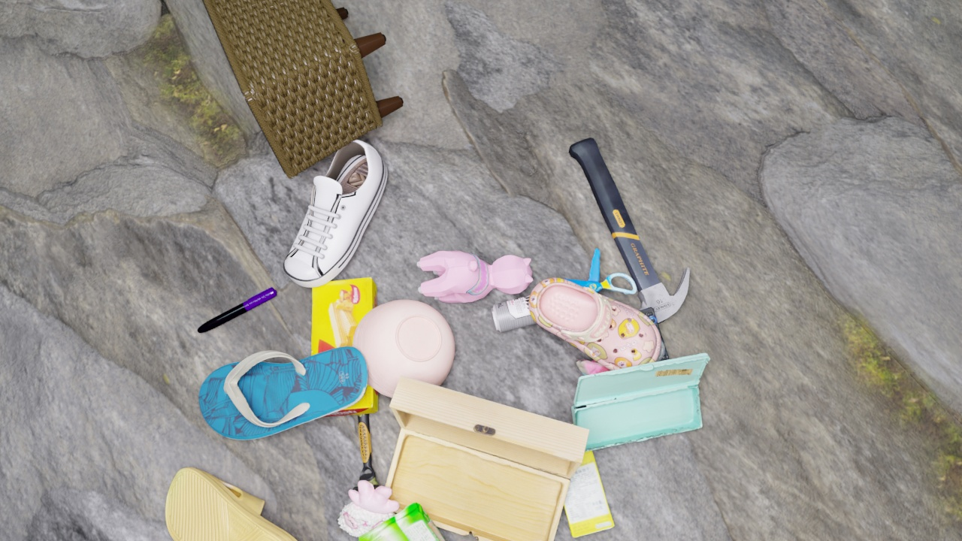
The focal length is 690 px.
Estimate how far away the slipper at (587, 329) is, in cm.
95.3
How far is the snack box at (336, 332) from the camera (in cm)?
102.5
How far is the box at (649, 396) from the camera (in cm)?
95.5
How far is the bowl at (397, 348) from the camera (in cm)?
98.4
